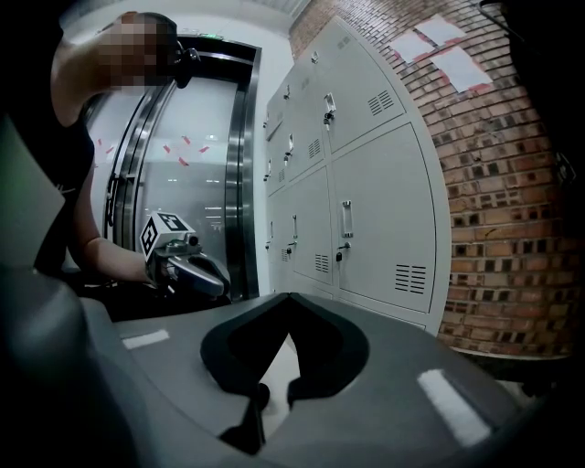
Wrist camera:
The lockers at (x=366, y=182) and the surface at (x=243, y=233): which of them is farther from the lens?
the surface at (x=243, y=233)
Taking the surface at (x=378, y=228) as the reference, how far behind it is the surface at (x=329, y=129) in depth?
roughly 13.2 cm
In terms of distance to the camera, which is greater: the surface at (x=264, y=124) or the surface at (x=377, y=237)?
the surface at (x=264, y=124)
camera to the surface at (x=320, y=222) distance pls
roughly 49.9 cm
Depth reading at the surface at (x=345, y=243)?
roughly 39.8 cm
